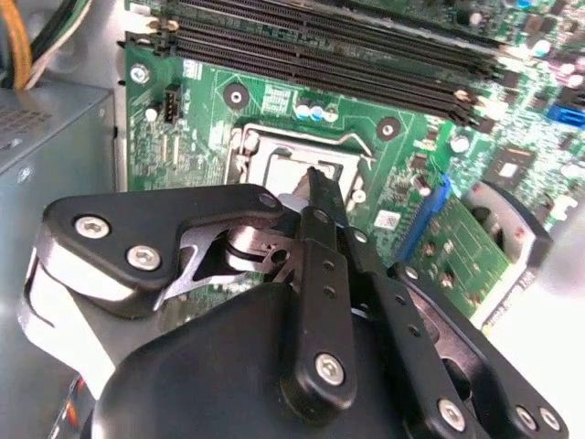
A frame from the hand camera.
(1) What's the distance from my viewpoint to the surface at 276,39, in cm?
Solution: Approximately 15.2 centimetres.
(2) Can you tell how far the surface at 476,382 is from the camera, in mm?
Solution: About 94 millimetres from the camera.
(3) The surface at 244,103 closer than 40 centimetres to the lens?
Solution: Yes.
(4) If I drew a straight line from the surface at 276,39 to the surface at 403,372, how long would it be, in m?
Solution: Around 0.135 metres, point to point.
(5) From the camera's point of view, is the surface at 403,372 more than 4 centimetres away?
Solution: Yes.
